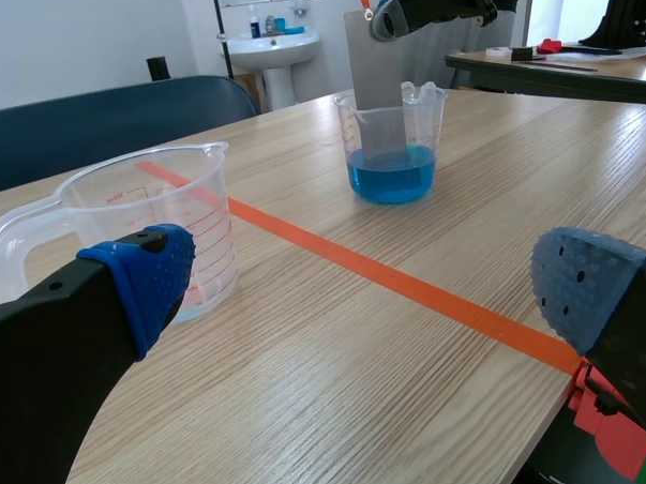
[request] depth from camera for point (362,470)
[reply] Point (362,470) sits about 16.4 cm away.
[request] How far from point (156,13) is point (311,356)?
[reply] About 220.9 cm apart.
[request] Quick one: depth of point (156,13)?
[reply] The depth is 196.2 cm.
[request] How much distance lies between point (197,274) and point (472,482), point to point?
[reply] Estimated: 17.6 cm.
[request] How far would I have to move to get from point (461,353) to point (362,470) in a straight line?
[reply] Best guess: 8.1 cm.
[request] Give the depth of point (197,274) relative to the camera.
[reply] Estimated at 24.9 cm.
